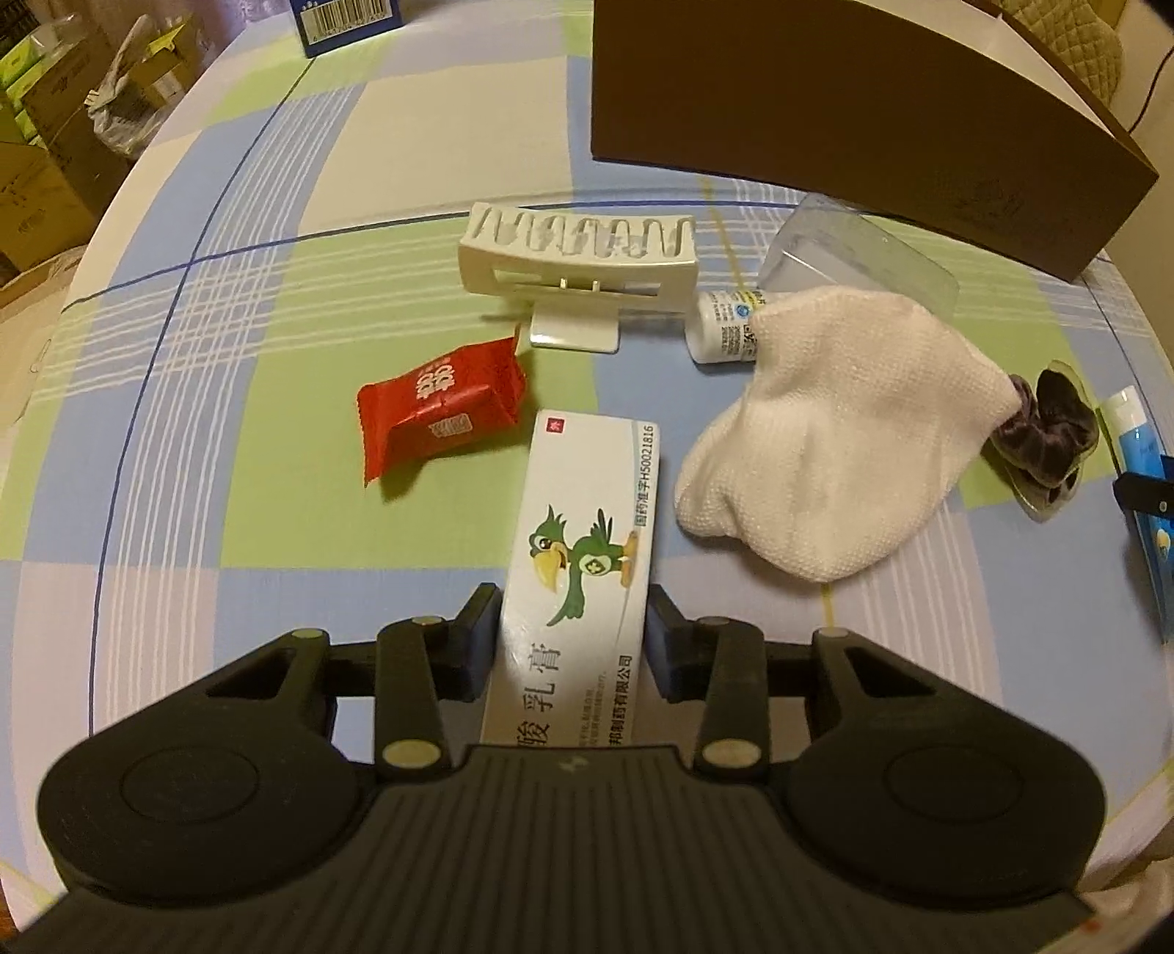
<question>Hit the white knitted cloth @ column 830, row 434 sideways toward the nearest side edge of the frame. Which way is that, right or left?</question>
<answer>right</answer>
<question>Which should a helper touch first if told to work through the objects from right to left in this photo, the small white bottle @ column 723, row 327 or the red snack packet @ column 441, row 412?</question>
<answer>the small white bottle</answer>
